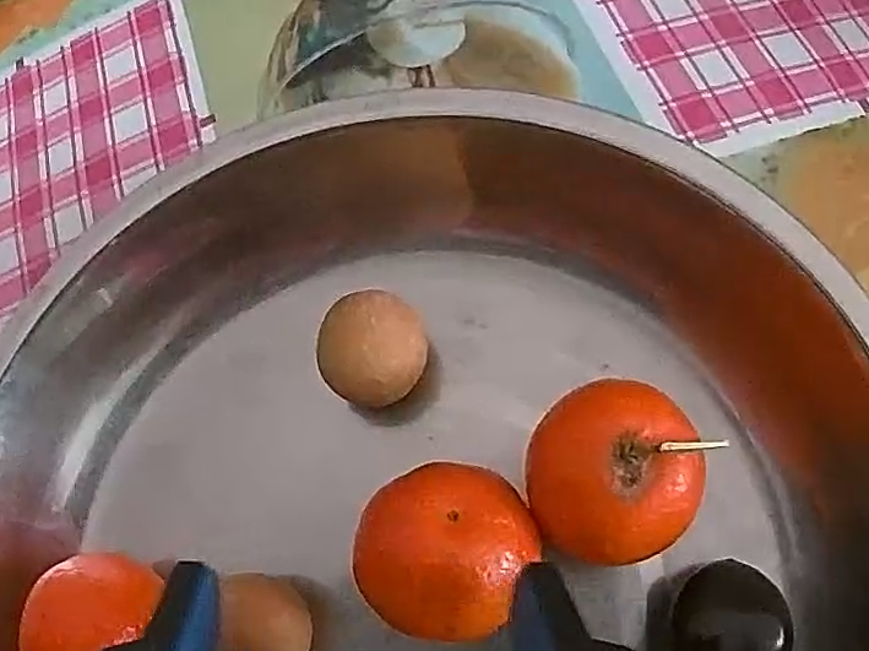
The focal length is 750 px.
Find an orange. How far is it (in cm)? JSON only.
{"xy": [447, 540], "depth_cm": 14.0}
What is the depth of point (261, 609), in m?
0.15
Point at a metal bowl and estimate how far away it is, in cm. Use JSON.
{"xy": [155, 412], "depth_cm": 19.3}
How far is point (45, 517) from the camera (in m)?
0.18
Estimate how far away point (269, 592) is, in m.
0.16
